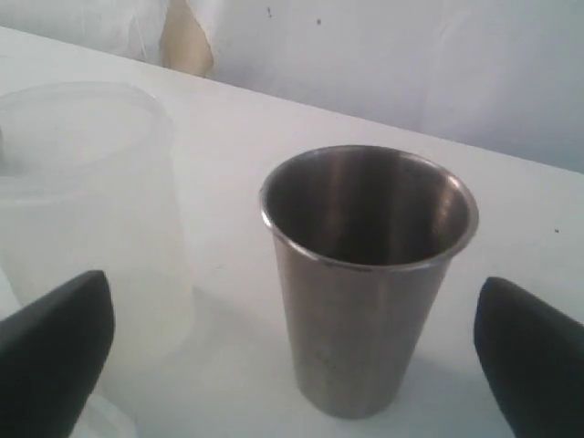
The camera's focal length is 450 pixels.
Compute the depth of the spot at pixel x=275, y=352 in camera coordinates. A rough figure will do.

272 millimeters

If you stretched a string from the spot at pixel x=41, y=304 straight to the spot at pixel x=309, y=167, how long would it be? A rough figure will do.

148 millimeters

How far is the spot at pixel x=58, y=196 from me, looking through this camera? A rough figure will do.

199 millimeters

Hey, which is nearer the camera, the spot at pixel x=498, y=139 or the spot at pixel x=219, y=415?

the spot at pixel x=219, y=415

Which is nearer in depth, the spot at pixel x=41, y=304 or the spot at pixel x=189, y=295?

the spot at pixel x=41, y=304

